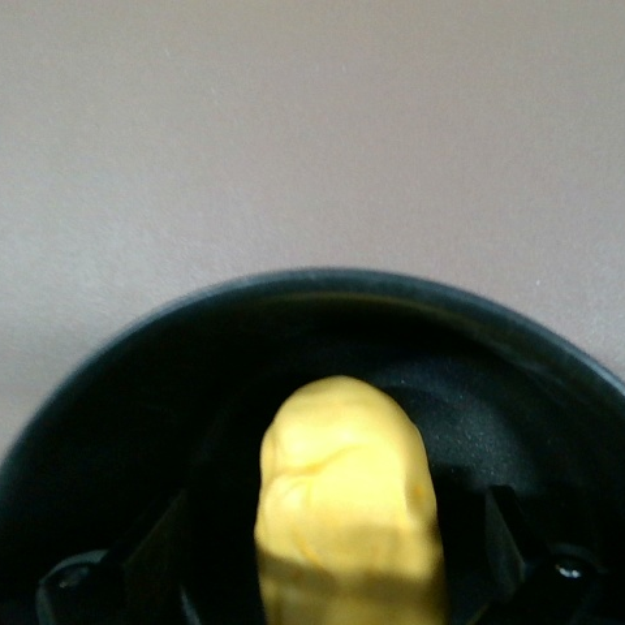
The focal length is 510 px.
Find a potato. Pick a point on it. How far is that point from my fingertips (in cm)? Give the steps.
Where the fingertips would meet: at (338, 498), depth ≈ 16.4 cm
Potato: at (341, 482), depth ≈ 13.3 cm
Forward = object depth − fingertip depth = 13.3 − 16.4 = -3.1 cm
Right of the fingertips ≈ 0.3 cm
Down from the fingertips ≈ -1.5 cm
Distance = √(forward² + right² + down²) = √((-3.1)² + 0.3² + (-1.5)²) = 3.5 cm
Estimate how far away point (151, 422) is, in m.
0.151
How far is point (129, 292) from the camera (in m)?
0.204
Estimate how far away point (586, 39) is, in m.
0.185
